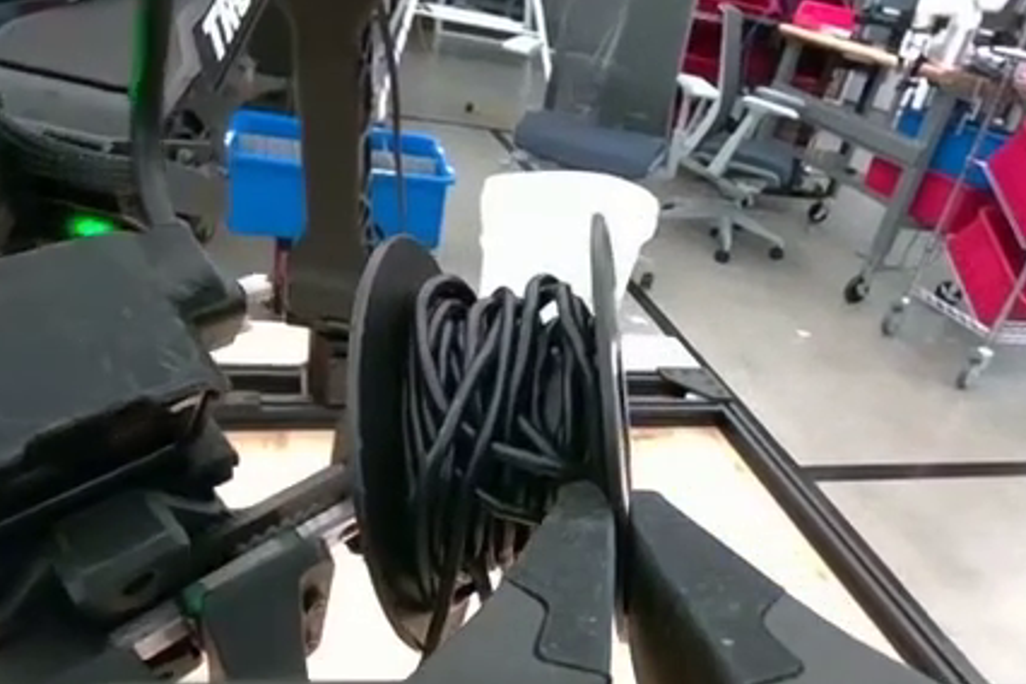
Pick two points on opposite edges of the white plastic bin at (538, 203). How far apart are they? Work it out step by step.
Physical span ~ 38.8 cm
Edge pixels: (482, 227), (646, 242)
Span in pixels = sqrt((646 - 482)**2 + (242 - 227)**2) = 165 px
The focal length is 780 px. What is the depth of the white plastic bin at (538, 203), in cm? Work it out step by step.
Depth = focal length * physical span / span in pixels = 780 * 38.8 / 165 = 183.4 cm
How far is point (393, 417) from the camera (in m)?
0.125
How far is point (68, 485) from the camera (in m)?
0.132
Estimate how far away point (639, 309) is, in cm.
294.8
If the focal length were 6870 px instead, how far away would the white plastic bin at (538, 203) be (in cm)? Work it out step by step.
Depth = focal length * physical span / span in pixels = 6870 * 38.8 / 165 = 1615.5 cm
